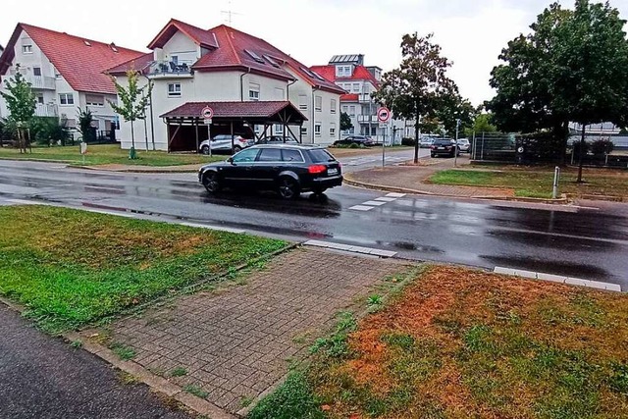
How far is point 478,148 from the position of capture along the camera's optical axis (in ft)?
96.4

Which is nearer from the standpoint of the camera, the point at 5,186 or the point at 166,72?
the point at 5,186

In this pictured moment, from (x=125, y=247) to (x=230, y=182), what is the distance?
7509 mm

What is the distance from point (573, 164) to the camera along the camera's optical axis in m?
26.9

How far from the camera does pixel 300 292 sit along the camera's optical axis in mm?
5512

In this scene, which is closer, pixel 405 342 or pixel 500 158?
pixel 405 342

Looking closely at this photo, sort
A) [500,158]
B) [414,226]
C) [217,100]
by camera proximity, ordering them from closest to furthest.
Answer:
[414,226] → [500,158] → [217,100]

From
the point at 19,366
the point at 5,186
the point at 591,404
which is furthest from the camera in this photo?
the point at 5,186

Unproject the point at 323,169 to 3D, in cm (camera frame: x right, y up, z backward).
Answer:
(27, 118, -1373)

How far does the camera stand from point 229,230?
9328mm

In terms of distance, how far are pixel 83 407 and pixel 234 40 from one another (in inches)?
1606

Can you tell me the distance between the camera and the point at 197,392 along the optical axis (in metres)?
3.43

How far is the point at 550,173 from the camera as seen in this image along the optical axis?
74.7ft

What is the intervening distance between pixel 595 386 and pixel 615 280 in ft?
12.4

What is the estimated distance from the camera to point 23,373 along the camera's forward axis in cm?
371

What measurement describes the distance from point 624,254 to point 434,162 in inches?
925

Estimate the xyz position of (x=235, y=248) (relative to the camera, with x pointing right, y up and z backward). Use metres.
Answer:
(-1.23, -0.62, -7.36)

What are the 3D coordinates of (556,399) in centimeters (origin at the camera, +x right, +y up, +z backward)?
(167, -131, -322)

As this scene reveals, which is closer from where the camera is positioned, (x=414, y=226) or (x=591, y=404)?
(x=591, y=404)

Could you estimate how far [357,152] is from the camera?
4147cm

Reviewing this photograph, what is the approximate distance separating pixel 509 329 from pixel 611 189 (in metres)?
15.1

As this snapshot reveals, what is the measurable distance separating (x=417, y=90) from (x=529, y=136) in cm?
745

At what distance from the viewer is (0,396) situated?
338 centimetres
